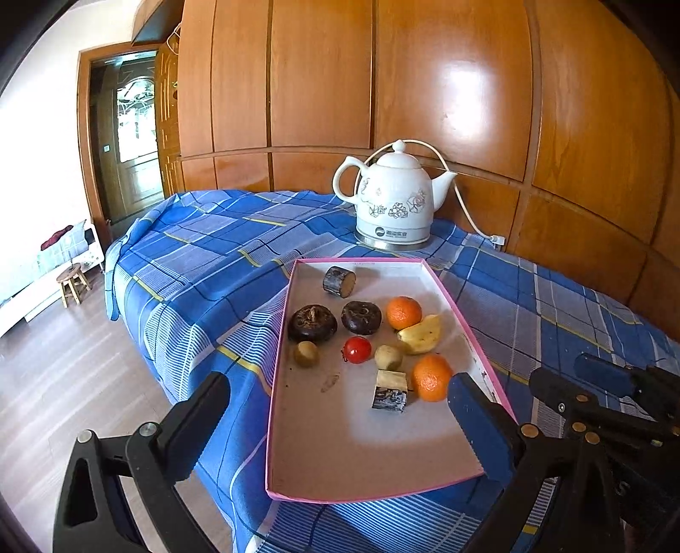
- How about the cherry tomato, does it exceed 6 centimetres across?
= no
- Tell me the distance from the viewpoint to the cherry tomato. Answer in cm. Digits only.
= 23.3
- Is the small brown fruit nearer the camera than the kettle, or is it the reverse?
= small brown fruit
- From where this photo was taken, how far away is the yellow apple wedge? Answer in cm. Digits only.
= 24.1
